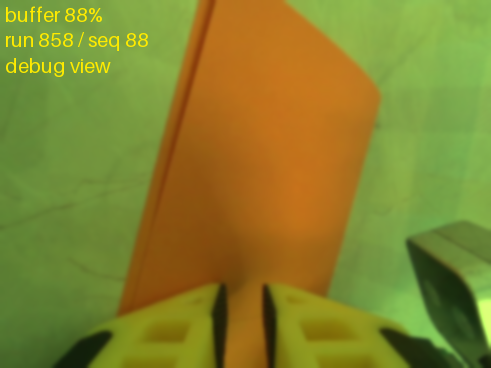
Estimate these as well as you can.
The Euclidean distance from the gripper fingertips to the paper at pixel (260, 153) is 4.5cm.
